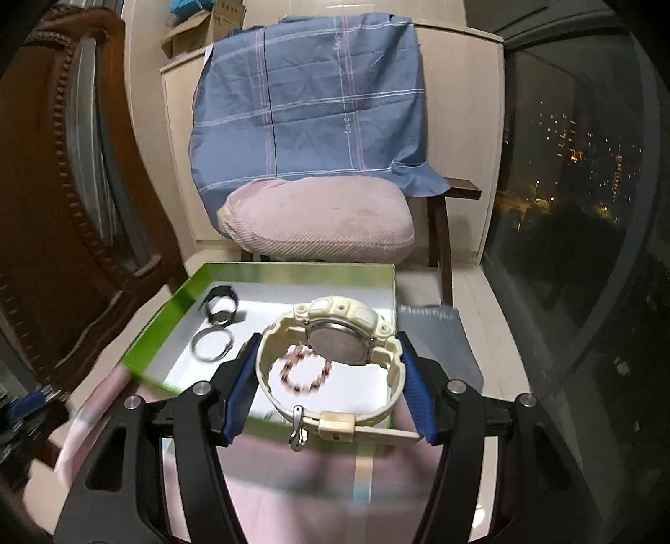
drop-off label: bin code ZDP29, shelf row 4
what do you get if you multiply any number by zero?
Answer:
always zero
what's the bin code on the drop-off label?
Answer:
The bin code is ZDP29.
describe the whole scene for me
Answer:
A gripper holds a cream watch above an open green-rimmed box with a white inside, which has a beaded bracelet and a couple of dark or metallic ring-shaped items in it. Behind it is a wooden chair with a pink cushion and a blue cloth over the back. City lights show through a dark window on the right.
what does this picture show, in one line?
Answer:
A black and blue gripper is holding a cream watch over an open green box, with a cushioned chair behind and a night view through the window.
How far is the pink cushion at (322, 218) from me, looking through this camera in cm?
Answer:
43.7
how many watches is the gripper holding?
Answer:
just one
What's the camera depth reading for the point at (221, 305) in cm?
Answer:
38.0
